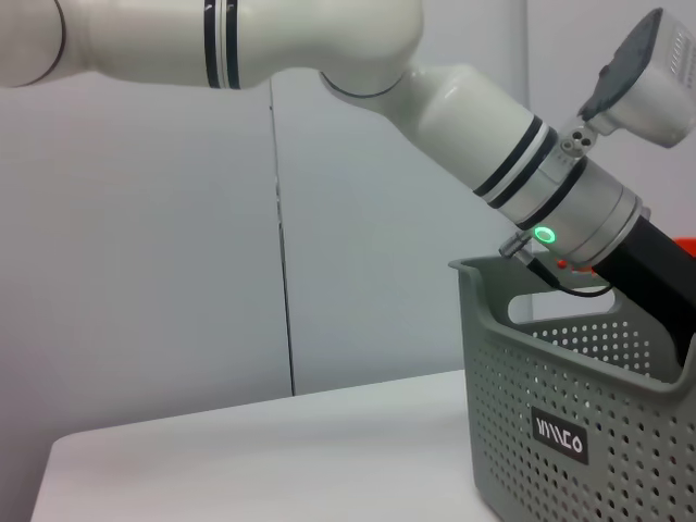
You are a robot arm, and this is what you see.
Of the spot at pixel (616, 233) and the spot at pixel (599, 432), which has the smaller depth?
I'd say the spot at pixel (599, 432).
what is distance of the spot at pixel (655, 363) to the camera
About 0.624m from the camera.
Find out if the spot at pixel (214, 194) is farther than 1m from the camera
no
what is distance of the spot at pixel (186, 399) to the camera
I'd say 0.875m.
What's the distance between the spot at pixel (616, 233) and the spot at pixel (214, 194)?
0.547m
